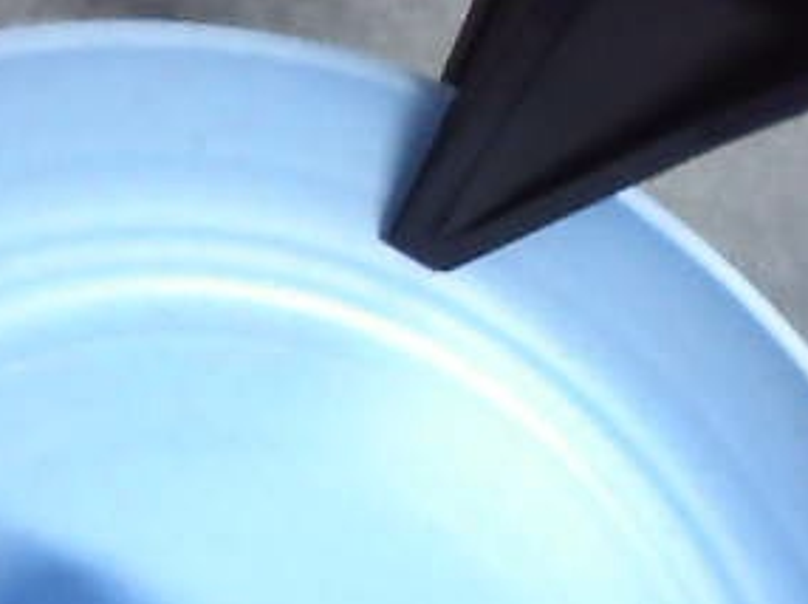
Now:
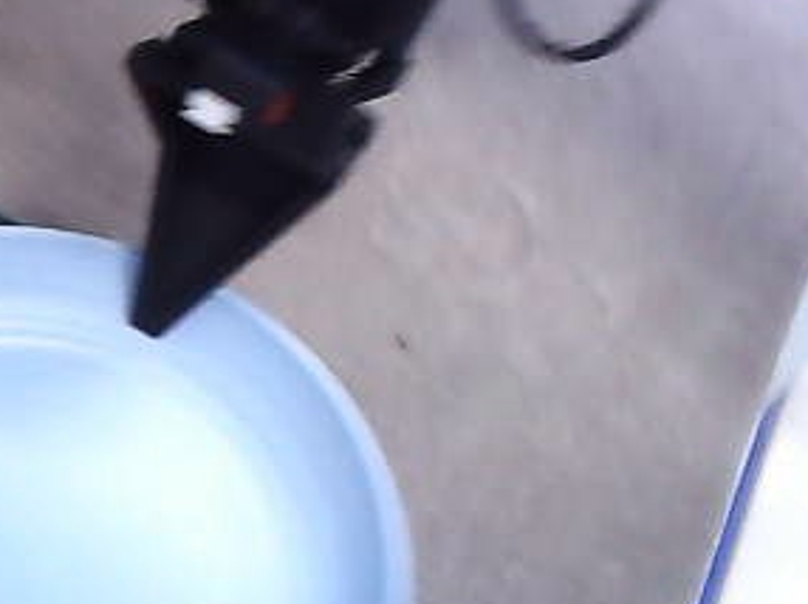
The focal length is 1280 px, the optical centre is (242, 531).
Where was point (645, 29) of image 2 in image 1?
out of view
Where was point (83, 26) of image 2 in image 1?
out of view
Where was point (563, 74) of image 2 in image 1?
out of view
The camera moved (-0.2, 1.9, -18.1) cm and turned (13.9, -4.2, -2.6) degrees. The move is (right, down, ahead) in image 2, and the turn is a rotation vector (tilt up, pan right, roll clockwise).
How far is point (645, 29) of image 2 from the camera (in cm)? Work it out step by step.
Same point in image 1: out of view, so can't triangulate
Depth by eye ≈ 57.6 cm
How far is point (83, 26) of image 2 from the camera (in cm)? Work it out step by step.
Same point in image 1: out of view, so can't triangulate
Depth by eye ≈ 52.1 cm
